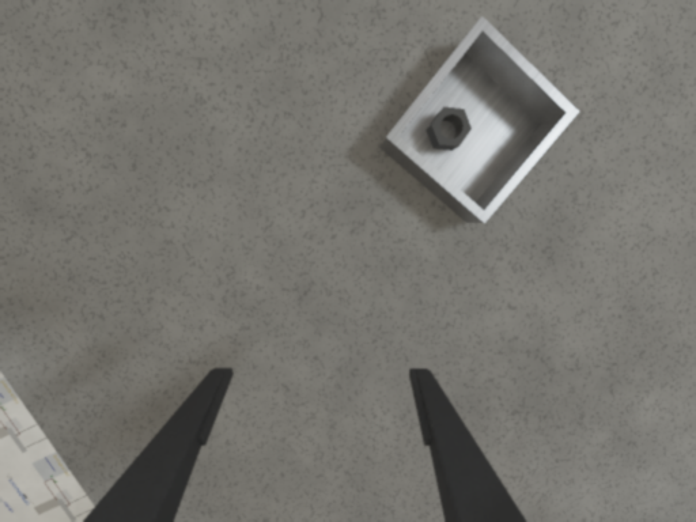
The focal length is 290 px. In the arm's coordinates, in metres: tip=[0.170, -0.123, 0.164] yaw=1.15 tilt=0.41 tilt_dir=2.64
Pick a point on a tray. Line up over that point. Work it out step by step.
Tray: pixel (498, 120)
Where the gripper would land: (328, 298)
Offset right in the picture ~ 0.129 m
Offset up in the picture ~ 0.139 m
Picture right, in the arm's axes = (cos(yaw), sin(yaw)) = (cos(1.15), sin(1.15)) = (0.408, 0.913)
Picture up, in the arm's axes = (-sin(yaw), cos(yaw)) = (-0.913, 0.408)
Move = offset right * picture right + offset up * picture up = 0.129 * (0.408, 0.913) + 0.139 * (-0.913, 0.408) = (-0.074, 0.174) m
Target = tip + move = (0.170, -0.123) + (-0.074, 0.174) = (0.096, 0.051) m
Length of the move = sqrt((-0.074)**2 + 0.174**2) = 0.189 m
Lined up before the move (within 0.02 m)? 0.189 >= 0.02, so no
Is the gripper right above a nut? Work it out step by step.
Nut: pixel (456, 121)
Where the gripper would land: (328, 298)
Offset right in the picture ~ 0.094 m
Offset up in the picture ~ 0.135 m
Picture right, in the arm's axes = (cos(yaw), sin(yaw)) = (cos(1.15), sin(1.15)) = (0.408, 0.913)
Picture up, in the arm's axes = (-sin(yaw), cos(yaw)) = (-0.913, 0.408)
Move = offset right * picture right + offset up * picture up = 0.094 * (0.408, 0.913) + 0.135 * (-0.913, 0.408) = (-0.085, 0.141) m
Target = tip + move = (0.170, -0.123) + (-0.085, 0.141) = (0.085, 0.018) m
Length of the move = sqrt((-0.085)**2 + 0.141**2) = 0.165 m
Lined up (within 0.02 m)? 0.165 >= 0.02, so no
